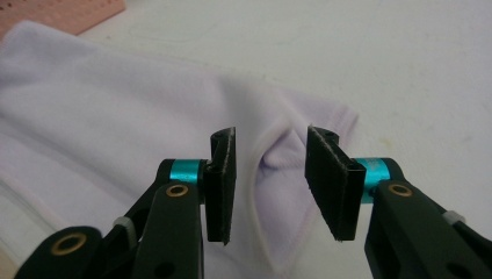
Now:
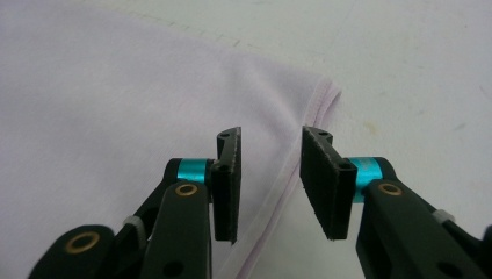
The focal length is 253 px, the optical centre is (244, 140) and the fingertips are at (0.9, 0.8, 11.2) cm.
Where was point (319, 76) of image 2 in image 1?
[337, 101]
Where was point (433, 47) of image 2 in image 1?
[437, 72]
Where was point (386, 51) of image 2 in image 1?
[395, 78]
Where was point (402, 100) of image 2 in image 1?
[412, 118]
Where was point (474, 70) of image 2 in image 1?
[475, 90]
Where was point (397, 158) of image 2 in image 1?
[411, 167]
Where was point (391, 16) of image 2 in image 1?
[397, 49]
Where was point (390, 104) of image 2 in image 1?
[402, 122]
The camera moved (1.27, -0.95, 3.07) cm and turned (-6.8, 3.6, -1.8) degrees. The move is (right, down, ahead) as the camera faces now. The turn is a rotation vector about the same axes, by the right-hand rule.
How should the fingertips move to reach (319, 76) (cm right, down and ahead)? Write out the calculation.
In image 1: (337, 101)
Lens distortion: small
With the camera's turn undone = (337, 101) rotated by (6.8, -3.6, 1.8) degrees = (323, 73)
Disparity in x = 323 - 319 = 4 px, too small to triangulate
Depth ~ 19.3 cm
Right of the camera = (x - centre x) * depth / focal length = (319 - 244) * 19.3 / 253 = 5.7 cm
Down from the camera = (y - centre y) * depth / focal length = (76 - 140) * 19.3 / 253 = -4.9 cm
From the fingertips = (right, down, depth) - fingertips = (5.7, -4.9, 19.3) - (0.9, 0.8, 11.2) = (4.8, -5.7, 8.1) cm
Is that point where the fingertips would close? no
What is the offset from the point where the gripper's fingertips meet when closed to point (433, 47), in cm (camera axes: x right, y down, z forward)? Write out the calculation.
In image 1: (437, 72)
Lens distortion: small, but the shift is too small to rely on once the turn is undone
Depth ~ 20.3 cm
Right of the camera ~ 15.3 cm
Down from the camera ~ -7.6 cm
From the fingertips = (right, down, depth) - fingertips = (15.3, -7.6, 20.3) - (0.9, 0.8, 11.2) = (14.4, -8.4, 9.1) cm
Is that point where the fingertips would close? no
